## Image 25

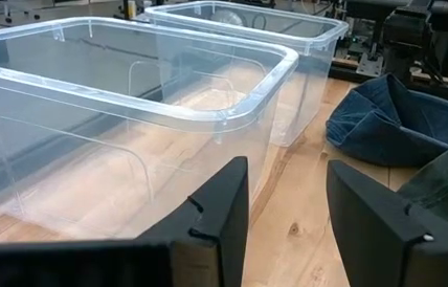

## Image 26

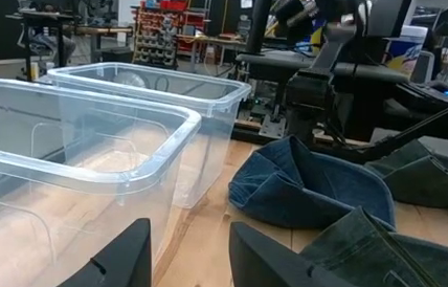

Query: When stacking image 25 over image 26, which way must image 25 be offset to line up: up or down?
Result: Down
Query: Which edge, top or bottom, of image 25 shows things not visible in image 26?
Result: Bottom
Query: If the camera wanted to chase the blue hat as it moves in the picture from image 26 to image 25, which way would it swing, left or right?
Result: Right
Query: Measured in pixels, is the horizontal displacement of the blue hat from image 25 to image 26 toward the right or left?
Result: Left
